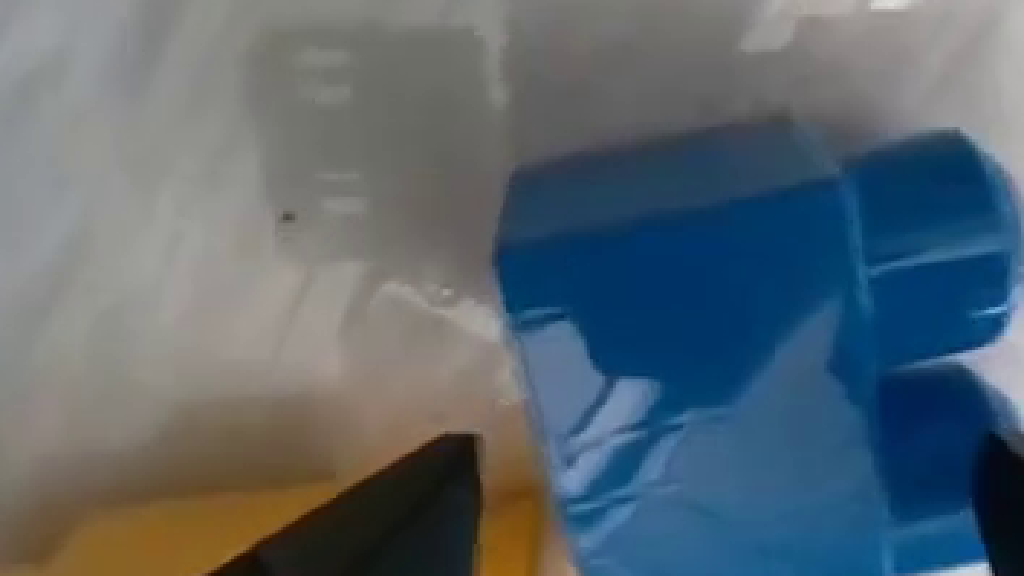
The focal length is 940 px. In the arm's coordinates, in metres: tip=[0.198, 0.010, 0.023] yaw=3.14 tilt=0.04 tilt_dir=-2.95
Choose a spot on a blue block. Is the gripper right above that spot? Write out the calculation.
Blue block: at (707, 441)
Where the gripper would land: (723, 485)
Gap right in the picture: about -0.002 m
Gap up in the picture: about 0.008 m
Picture right, in the arm's axes = (cos(yaw), sin(yaw)) = (cos(3.14), sin(3.14)) = (-1.000, 0.002)
Picture up, in the arm's axes = (-sin(yaw), cos(yaw)) = (-0.002, -1.000)
Move = gap right * picture right + gap up * picture up = -0.002 * (-1.000, 0.002) + 0.008 * (-0.002, -1.000) = (0.002, -0.008) m
Goal = tip + move = (0.198, 0.010) + (0.002, -0.008) = (0.200, 0.002) m
Length of the move = sqrt(0.002^2 + (-0.008)^2) = 0.008 m
Lined up (within 0.02 m)? 0.008 < 0.02, so yes
